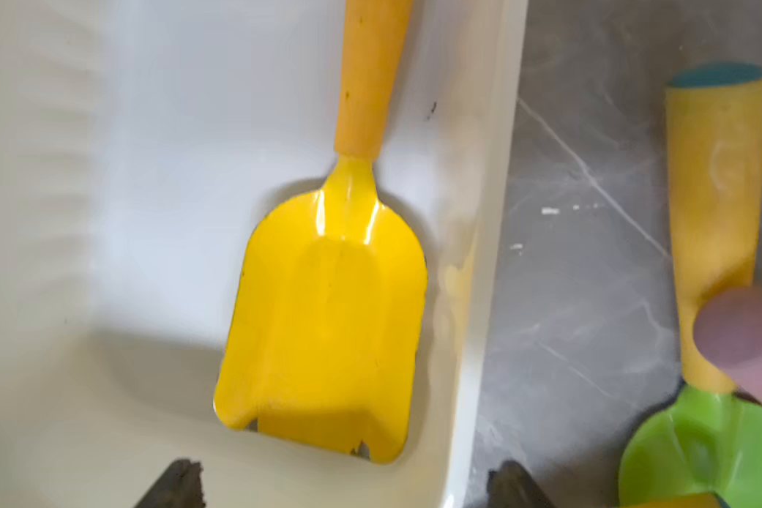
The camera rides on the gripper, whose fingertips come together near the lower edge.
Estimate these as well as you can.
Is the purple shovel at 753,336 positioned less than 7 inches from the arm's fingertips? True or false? true
